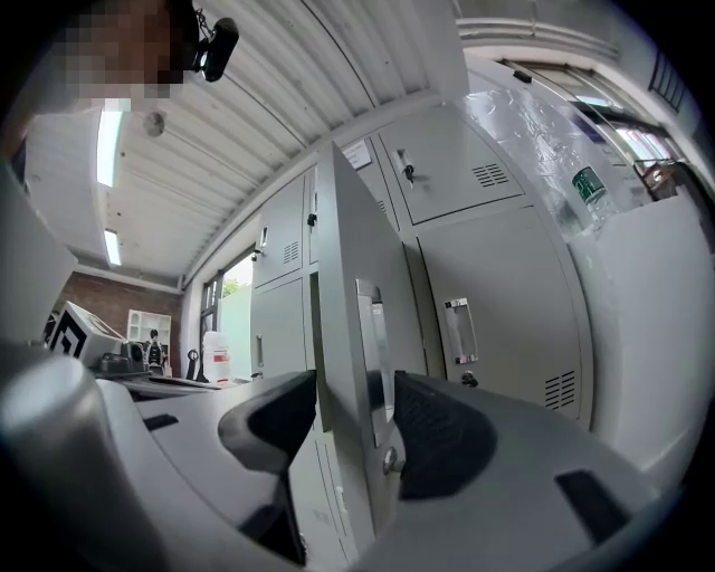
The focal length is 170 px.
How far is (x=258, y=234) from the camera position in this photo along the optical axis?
2.166 feet

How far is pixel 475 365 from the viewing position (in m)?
0.23

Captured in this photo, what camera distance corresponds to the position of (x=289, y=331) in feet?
1.47

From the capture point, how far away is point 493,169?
0.27 m

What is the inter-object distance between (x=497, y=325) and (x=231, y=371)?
6.154 ft

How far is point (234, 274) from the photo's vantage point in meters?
2.33

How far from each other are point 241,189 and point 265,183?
0.35 metres

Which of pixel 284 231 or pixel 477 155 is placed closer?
pixel 477 155

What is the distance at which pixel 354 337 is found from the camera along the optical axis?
0.09 metres

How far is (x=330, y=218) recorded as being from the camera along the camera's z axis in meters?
0.11

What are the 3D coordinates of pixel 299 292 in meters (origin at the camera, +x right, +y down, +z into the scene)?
(-0.162, 0.015, 0.459)

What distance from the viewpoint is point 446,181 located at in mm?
322

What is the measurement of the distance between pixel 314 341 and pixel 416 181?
1.535 ft

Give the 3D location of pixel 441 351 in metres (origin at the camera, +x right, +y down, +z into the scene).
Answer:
(0.147, 0.114, 0.268)

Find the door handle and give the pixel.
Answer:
(372, 335)

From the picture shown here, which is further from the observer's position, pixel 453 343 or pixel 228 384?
pixel 228 384

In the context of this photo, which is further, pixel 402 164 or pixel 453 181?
pixel 402 164

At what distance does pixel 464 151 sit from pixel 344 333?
0.51 metres
